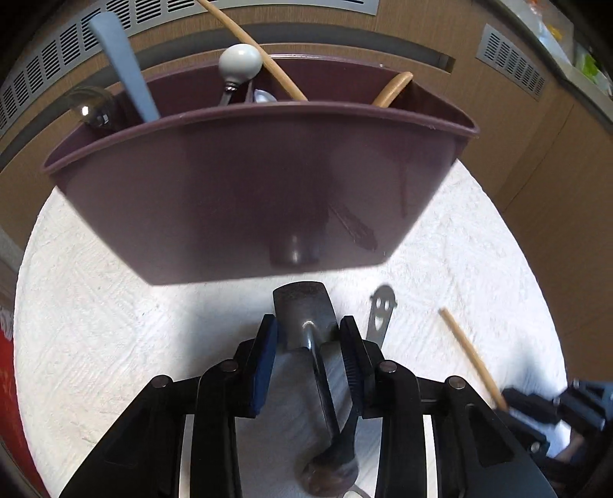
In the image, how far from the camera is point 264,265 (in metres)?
0.127

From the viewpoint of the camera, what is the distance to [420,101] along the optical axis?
92 mm

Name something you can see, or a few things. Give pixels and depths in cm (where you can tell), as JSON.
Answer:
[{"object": "smiley-handled spoon", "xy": [381, 310], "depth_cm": 13.5}, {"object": "grey-blue handle", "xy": [123, 65]}, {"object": "white knob", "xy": [240, 61], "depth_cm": 7.6}, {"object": "flat-headed metal utensil", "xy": [303, 307], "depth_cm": 12.5}, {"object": "maroon utensil holder", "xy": [261, 184], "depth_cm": 7.6}, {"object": "wooden chopstick", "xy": [471, 356], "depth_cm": 12.0}]

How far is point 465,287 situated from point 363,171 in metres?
0.131

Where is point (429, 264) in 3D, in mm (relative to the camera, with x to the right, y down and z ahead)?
(88, 4, 154)

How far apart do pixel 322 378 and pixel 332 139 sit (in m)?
0.107

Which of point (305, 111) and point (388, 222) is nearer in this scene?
point (305, 111)

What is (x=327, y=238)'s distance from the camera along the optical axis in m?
0.114

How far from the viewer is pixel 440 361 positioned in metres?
0.120

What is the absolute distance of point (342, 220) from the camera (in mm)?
102

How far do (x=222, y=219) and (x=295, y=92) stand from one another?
0.072 metres

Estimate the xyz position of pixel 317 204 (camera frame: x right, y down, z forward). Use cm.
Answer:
(0.4, -2.1, 9.1)

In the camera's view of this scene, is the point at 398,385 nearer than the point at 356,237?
Yes

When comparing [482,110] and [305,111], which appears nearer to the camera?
[305,111]

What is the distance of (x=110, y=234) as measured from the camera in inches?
3.19

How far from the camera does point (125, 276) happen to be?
13.1 centimetres

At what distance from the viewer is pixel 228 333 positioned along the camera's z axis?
4.79 inches

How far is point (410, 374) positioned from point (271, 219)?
0.265 feet
